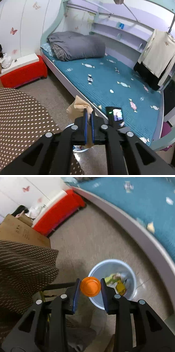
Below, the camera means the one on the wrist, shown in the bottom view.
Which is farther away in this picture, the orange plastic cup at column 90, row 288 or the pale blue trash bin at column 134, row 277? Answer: Farther: the pale blue trash bin
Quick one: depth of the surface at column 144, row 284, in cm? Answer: I'd estimate 49.1 cm.
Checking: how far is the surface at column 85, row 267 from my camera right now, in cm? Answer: Estimated at 76.3 cm.
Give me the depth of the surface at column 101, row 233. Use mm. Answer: About 772 mm.
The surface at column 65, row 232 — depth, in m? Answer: Maybe 1.044 m.
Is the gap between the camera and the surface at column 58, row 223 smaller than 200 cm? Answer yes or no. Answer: yes
